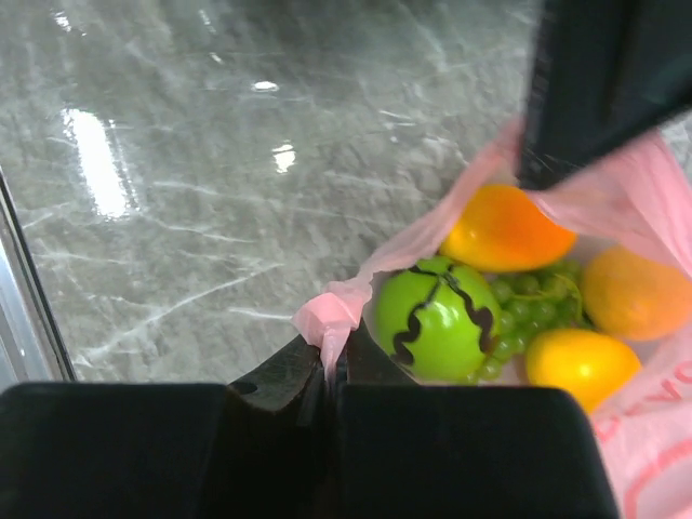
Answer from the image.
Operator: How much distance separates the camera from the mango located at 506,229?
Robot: I'd say 28.9 cm.
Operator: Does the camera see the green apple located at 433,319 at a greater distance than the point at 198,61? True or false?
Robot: False
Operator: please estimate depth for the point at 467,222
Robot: Approximately 29.0 cm.
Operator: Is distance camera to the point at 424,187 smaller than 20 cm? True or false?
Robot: False
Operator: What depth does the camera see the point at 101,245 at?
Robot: 27.3 cm or so.
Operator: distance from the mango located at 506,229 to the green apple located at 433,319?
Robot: ~9.3 cm
